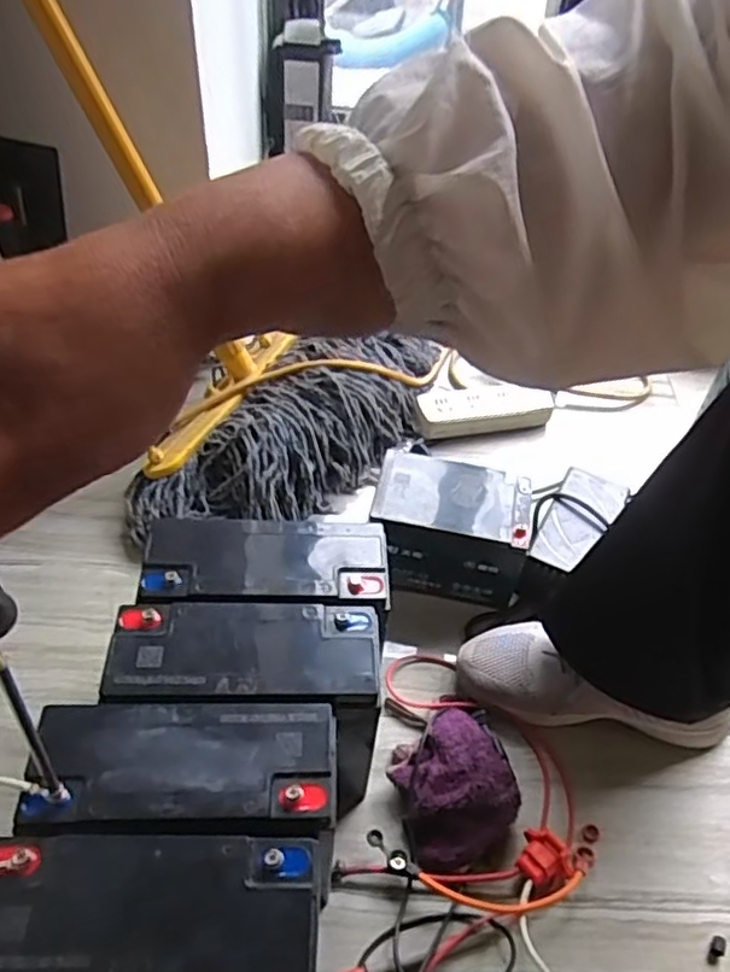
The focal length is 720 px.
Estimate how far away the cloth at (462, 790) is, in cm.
57.1
